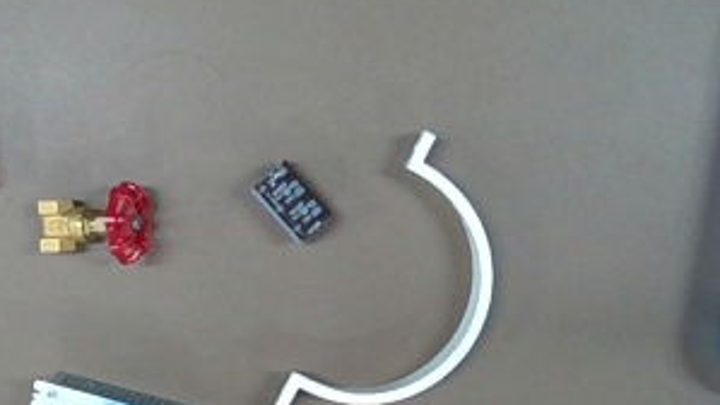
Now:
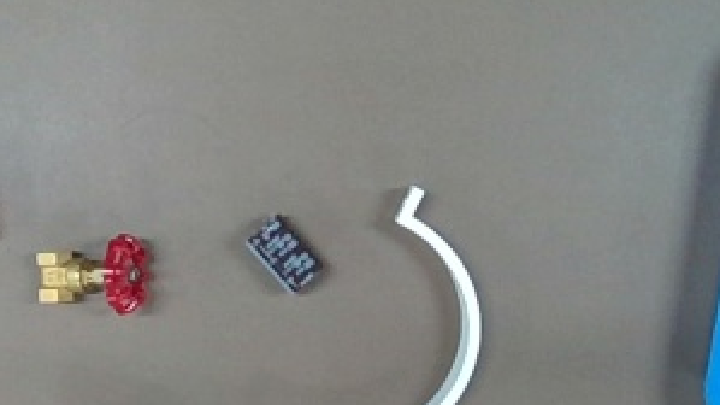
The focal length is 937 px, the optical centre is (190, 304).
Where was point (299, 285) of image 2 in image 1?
[307, 233]
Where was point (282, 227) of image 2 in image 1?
[290, 174]
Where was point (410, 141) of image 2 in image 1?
[422, 84]
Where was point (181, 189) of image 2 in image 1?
[186, 135]
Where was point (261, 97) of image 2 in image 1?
[268, 39]
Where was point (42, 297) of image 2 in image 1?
[43, 247]
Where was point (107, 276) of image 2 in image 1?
[109, 224]
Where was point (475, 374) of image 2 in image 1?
[487, 324]
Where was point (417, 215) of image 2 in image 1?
[428, 161]
